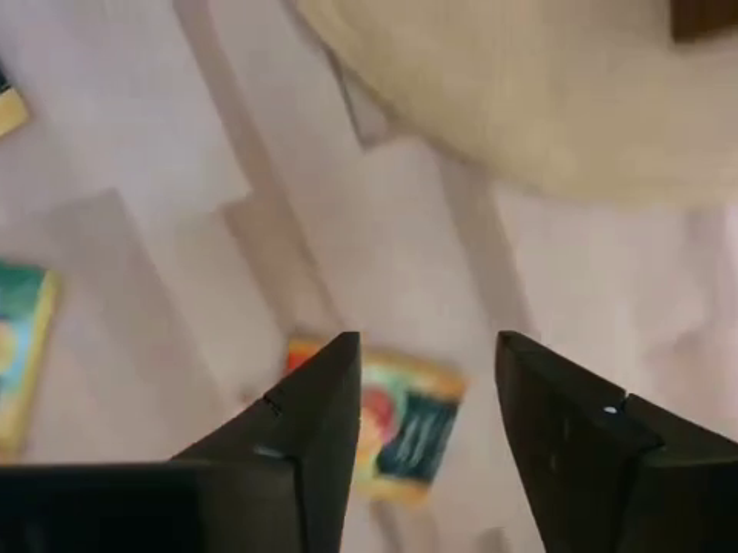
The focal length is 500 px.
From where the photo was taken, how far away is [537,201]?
200 millimetres

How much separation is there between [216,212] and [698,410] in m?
0.239

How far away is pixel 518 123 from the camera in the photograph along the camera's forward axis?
0.191 metres

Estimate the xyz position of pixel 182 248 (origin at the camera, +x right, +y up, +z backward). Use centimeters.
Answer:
(-6.9, 1.1, -18.7)

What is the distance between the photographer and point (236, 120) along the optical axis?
0.179 m

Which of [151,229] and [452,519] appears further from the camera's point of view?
[452,519]

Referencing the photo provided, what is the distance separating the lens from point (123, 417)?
198 millimetres

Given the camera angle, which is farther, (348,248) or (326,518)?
(348,248)

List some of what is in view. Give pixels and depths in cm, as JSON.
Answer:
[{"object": "orange-red tea packet", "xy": [397, 418], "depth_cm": 20.9}]

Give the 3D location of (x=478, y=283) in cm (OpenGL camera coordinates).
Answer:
(4.6, -0.3, -20.5)

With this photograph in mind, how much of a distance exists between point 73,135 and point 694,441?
0.639ft

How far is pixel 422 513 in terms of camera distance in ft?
0.742

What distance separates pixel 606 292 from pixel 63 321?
21.8cm

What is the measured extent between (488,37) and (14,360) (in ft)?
0.687

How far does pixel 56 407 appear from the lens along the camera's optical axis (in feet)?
0.636

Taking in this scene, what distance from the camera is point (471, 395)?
21.6 centimetres

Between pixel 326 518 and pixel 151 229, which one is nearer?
pixel 326 518

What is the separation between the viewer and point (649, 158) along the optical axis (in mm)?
201
